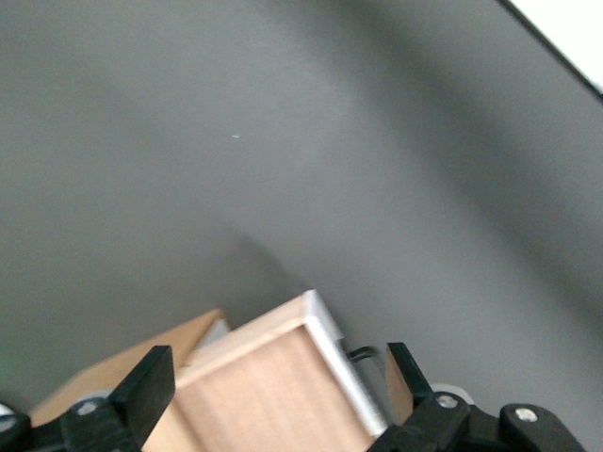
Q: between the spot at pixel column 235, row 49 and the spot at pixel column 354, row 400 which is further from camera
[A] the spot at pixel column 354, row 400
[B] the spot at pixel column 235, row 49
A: [B]
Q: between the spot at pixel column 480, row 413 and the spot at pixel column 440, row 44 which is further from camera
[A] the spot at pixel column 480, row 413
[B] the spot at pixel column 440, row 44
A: [B]
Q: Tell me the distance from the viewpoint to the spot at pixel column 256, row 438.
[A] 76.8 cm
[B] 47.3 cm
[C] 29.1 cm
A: [B]
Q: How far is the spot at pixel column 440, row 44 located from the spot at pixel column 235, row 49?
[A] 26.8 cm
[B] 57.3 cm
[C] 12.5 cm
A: [A]
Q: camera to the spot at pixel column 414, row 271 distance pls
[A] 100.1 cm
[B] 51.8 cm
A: [B]
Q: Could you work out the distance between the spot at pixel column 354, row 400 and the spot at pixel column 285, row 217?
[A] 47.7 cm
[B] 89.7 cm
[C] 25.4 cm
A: [C]
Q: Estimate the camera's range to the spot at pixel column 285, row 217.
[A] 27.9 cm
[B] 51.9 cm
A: [B]
